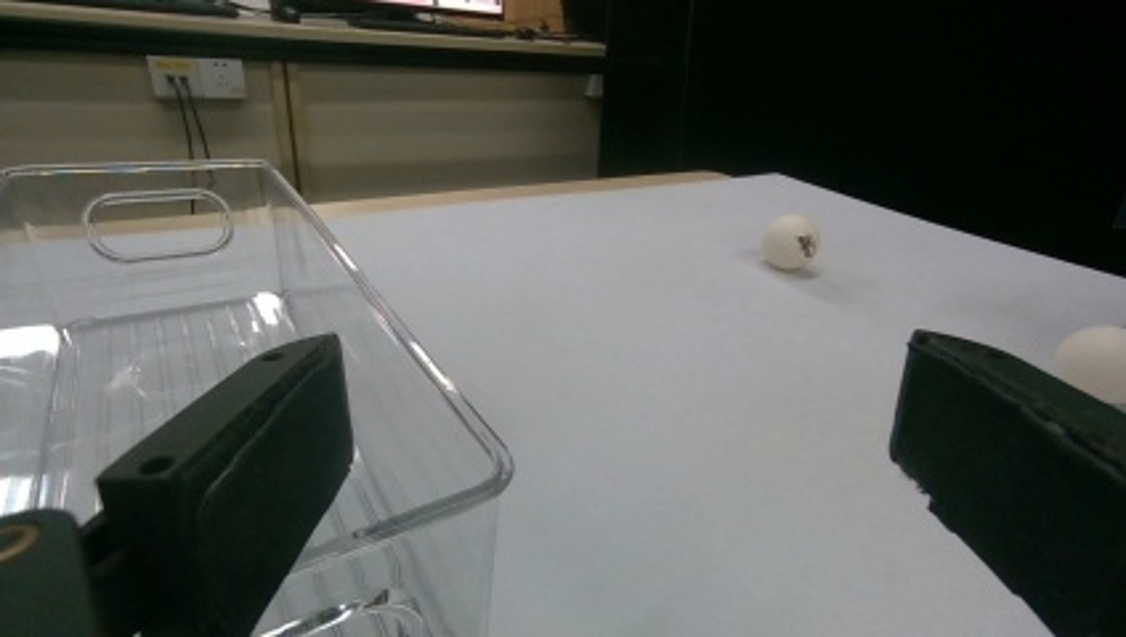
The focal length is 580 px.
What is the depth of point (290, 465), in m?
0.073
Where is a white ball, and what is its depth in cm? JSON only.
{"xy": [1092, 351], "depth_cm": 28.2}
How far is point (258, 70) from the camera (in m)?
1.287
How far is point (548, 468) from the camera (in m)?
0.217
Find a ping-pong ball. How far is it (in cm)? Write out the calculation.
Location: (792, 240)
Edge pixels: (763, 242), (819, 242)
Apparent size = 819 - 763 = 56 px
Actual size ≈ 3.7 cm
Depth = focal length · actual size / apparent size = 580 · 3.7 / 56 = 38.3 cm
